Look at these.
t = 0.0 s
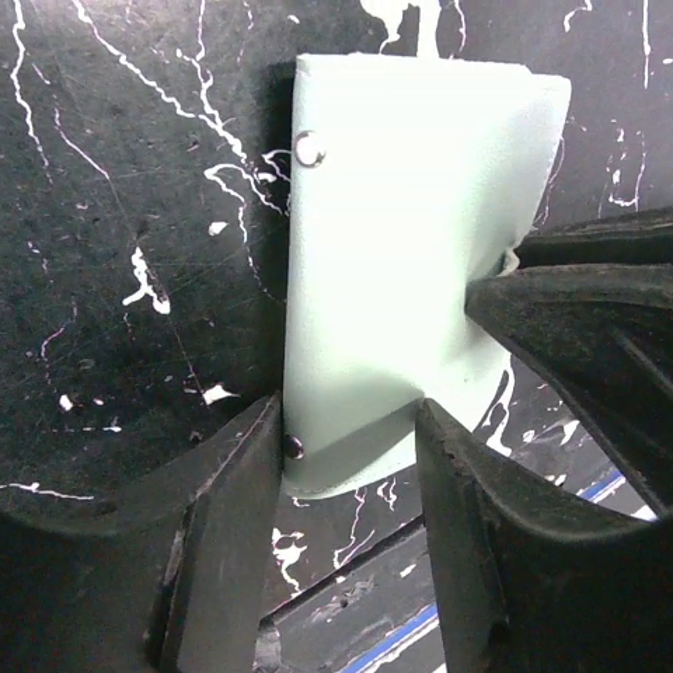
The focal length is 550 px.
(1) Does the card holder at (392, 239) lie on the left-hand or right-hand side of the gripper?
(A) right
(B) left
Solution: A
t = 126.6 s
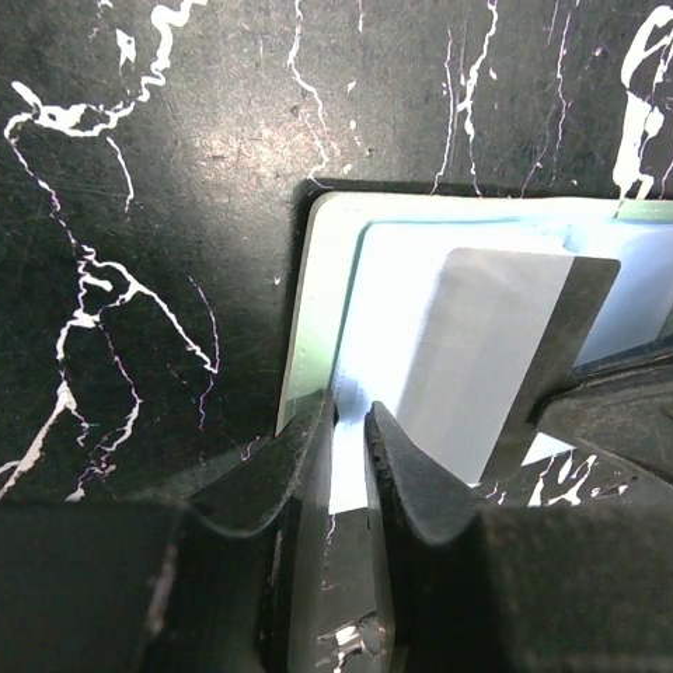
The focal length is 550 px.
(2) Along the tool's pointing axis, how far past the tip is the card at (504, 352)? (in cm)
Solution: 2.0 centimetres.
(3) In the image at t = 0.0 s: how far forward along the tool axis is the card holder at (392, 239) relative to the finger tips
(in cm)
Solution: 1.6 centimetres.
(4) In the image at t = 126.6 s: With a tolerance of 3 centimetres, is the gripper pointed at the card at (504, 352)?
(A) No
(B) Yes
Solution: A
